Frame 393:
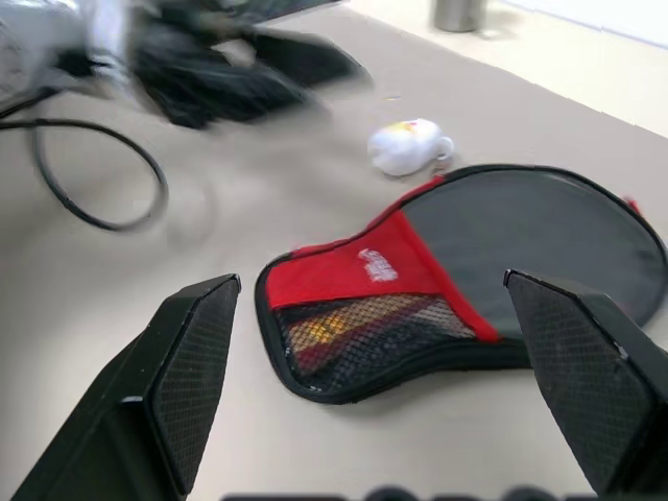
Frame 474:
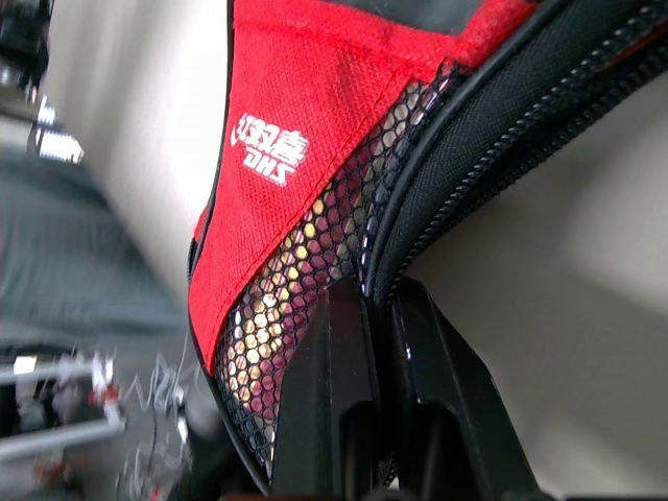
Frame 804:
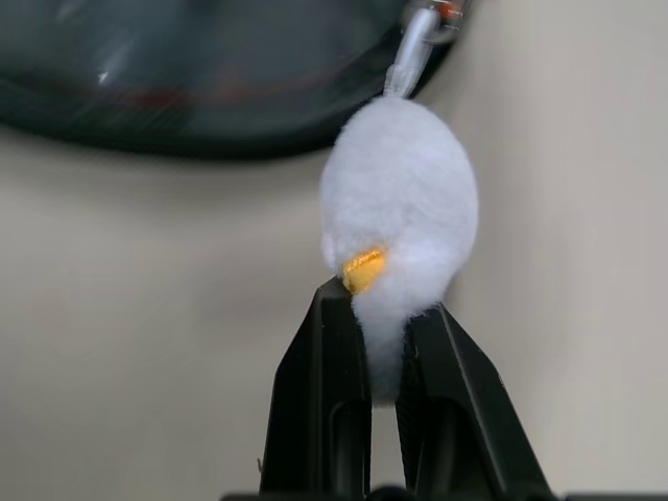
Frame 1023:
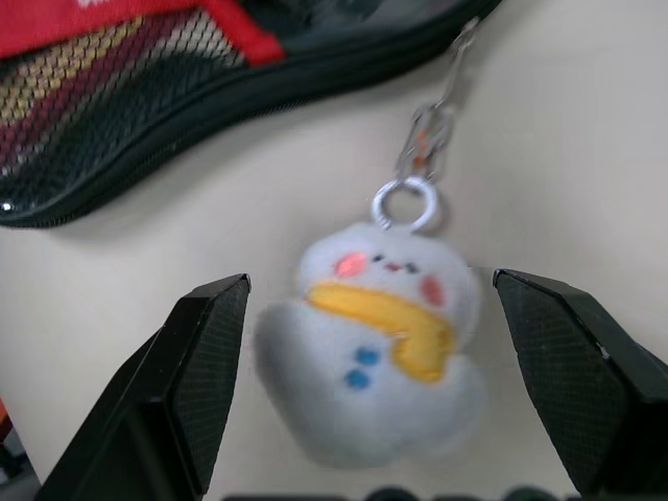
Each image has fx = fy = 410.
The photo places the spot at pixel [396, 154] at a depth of 136 mm.
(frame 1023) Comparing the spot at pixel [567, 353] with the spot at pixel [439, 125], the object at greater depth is the spot at pixel [439, 125].
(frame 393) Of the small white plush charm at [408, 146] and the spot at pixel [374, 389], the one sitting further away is the small white plush charm at [408, 146].
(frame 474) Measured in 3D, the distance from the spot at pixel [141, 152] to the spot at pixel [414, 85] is 282 mm.
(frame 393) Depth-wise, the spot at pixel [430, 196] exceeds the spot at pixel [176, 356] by 254 mm.
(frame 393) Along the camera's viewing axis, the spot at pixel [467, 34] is 618 mm out.
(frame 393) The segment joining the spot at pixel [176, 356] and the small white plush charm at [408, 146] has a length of 311 mm.
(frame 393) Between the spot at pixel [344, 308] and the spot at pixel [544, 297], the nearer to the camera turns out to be the spot at pixel [544, 297].
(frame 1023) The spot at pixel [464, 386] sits 97 mm from the camera.
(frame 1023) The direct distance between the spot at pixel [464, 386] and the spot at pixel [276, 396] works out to 45 mm.
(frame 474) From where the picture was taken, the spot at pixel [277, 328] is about 107 mm away.
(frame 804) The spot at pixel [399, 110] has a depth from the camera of 86 mm.
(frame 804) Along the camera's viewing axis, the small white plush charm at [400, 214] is 75 mm out.
